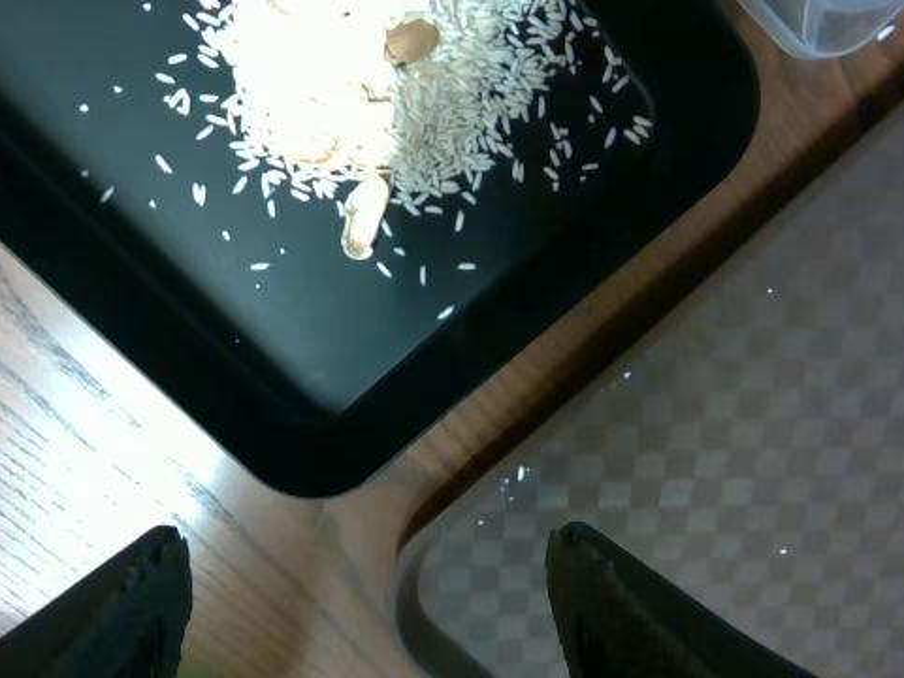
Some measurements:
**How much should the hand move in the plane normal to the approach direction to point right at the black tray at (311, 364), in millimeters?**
left by 19 mm / down by 34 mm

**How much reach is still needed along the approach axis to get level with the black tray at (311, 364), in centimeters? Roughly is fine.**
~13 cm

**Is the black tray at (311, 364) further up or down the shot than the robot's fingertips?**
up

